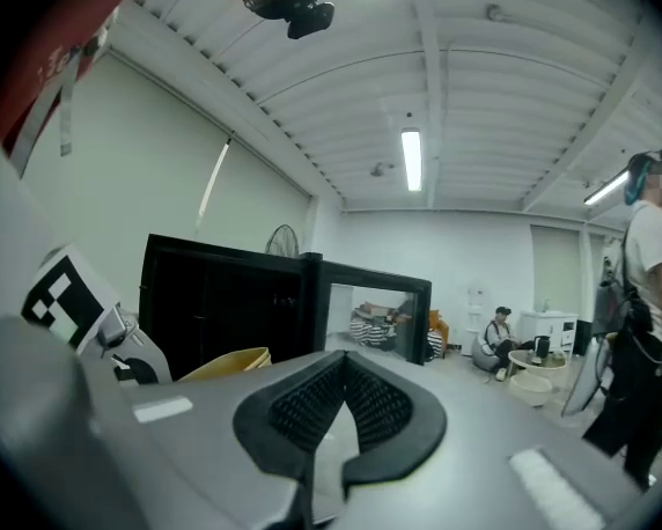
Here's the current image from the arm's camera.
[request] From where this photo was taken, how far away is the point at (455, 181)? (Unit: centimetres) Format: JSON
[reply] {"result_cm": 225.1}
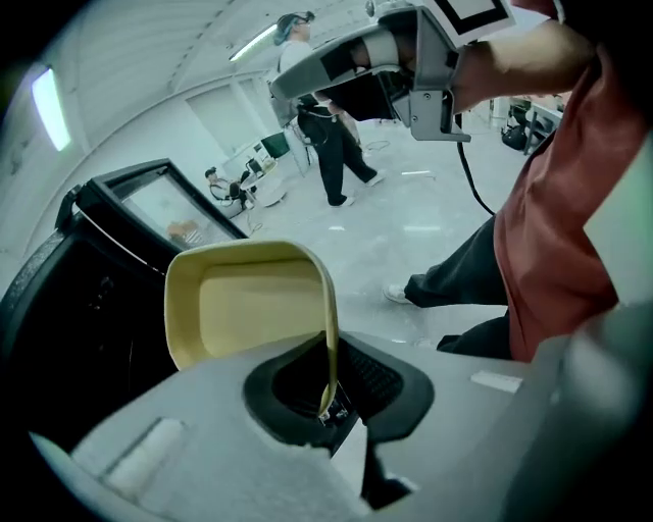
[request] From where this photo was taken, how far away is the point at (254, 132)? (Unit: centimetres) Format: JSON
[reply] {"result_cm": 305.4}
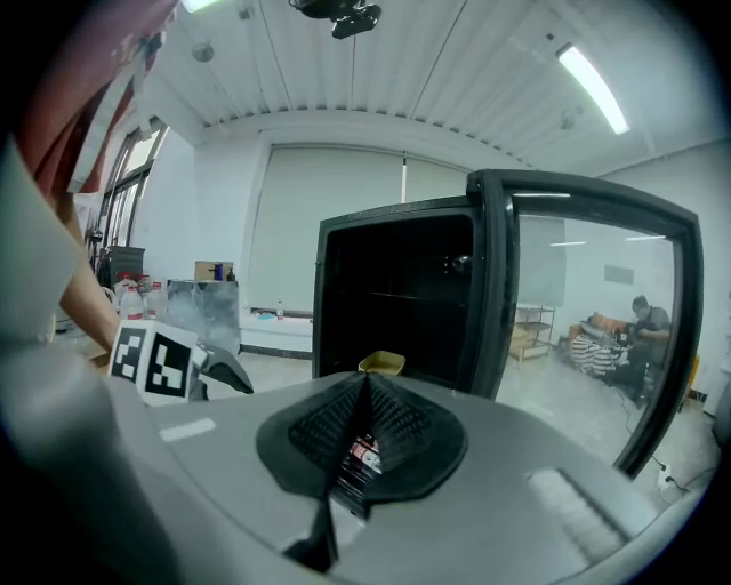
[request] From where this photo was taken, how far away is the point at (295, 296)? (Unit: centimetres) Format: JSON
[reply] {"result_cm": 186.7}
